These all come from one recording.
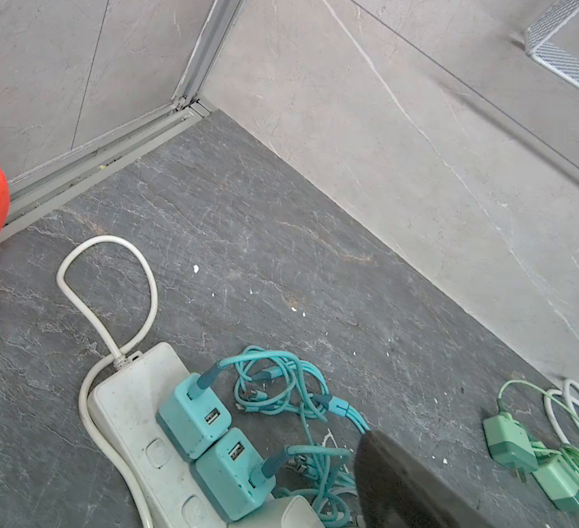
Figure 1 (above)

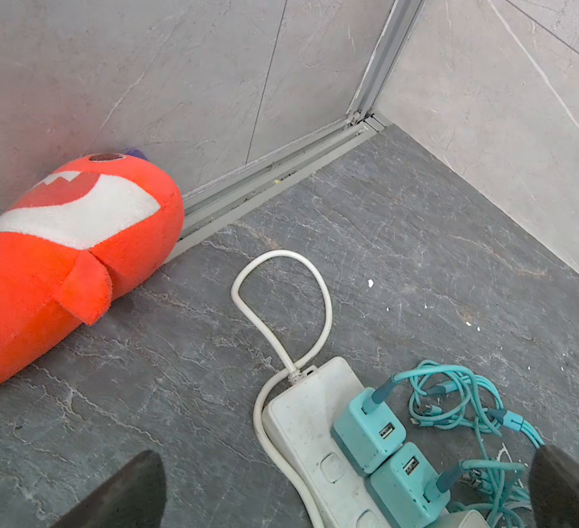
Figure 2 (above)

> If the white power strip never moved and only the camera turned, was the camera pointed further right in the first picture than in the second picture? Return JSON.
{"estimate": "yes"}
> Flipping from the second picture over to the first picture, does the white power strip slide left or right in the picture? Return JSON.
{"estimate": "left"}
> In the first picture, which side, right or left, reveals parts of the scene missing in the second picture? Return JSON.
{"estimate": "right"}
